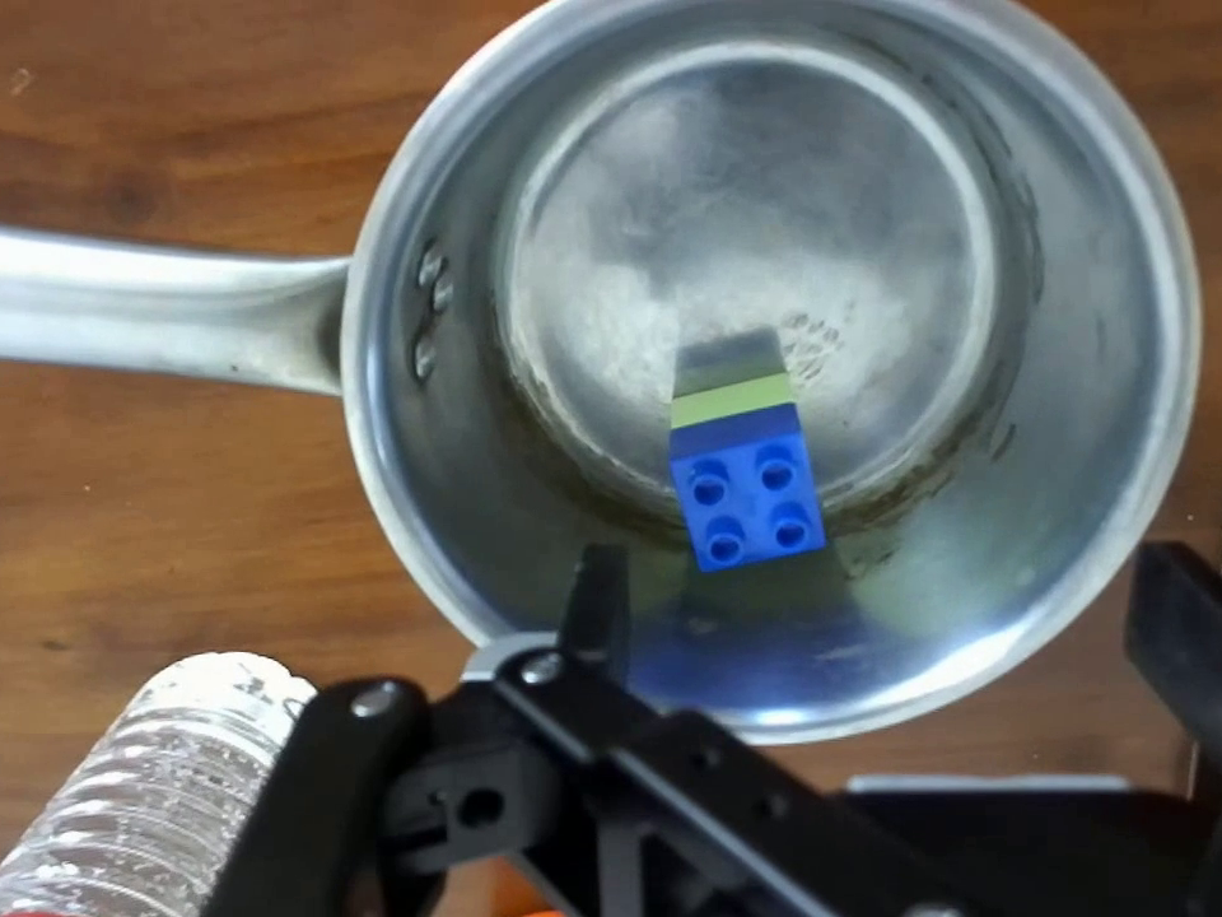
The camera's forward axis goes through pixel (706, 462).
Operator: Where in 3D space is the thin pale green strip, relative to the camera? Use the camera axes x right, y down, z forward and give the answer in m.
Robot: (0.013, -0.017, 0.227)
